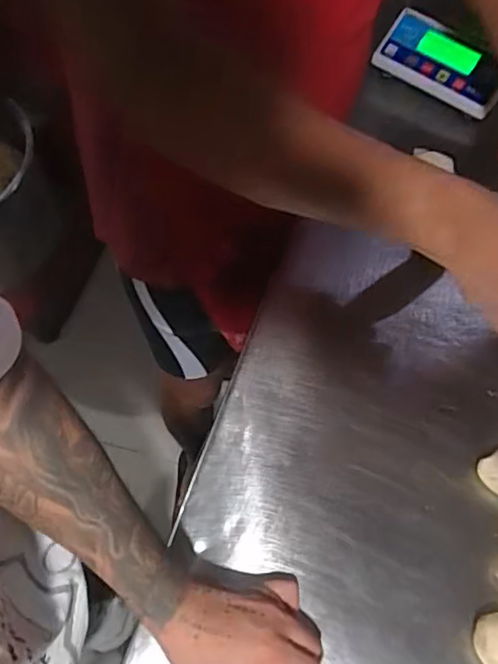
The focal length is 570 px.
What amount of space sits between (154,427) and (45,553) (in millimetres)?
865

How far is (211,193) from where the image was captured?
667mm

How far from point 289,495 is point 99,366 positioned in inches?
34.33

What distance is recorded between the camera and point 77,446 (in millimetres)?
393

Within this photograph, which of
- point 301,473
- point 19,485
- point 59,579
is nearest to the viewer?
point 19,485

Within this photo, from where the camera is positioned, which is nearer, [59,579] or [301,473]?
[59,579]

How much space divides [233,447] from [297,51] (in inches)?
14.75

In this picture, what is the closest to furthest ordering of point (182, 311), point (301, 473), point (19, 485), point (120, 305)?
point (19, 485)
point (301, 473)
point (182, 311)
point (120, 305)

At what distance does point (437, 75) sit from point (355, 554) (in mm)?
577

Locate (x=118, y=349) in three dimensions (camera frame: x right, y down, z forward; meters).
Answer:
(-0.298, 0.040, 1.304)

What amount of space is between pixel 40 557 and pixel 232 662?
6.99 inches

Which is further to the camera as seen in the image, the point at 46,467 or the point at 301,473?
the point at 301,473

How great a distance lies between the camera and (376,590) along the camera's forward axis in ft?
1.652

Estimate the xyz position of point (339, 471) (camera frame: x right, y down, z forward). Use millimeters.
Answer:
(87, 135, 550)

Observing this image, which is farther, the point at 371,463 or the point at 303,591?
the point at 371,463

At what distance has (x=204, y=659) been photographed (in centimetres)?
42.2

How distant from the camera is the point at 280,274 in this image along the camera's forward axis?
27.99 inches

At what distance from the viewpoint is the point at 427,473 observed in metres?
0.552

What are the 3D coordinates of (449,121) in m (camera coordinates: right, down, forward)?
(0.260, -0.272, 0.738)

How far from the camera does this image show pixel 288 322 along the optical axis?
2.038 feet

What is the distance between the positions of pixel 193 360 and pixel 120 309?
0.489 metres

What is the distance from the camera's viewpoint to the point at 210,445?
0.565 meters

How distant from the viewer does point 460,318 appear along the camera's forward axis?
630 millimetres
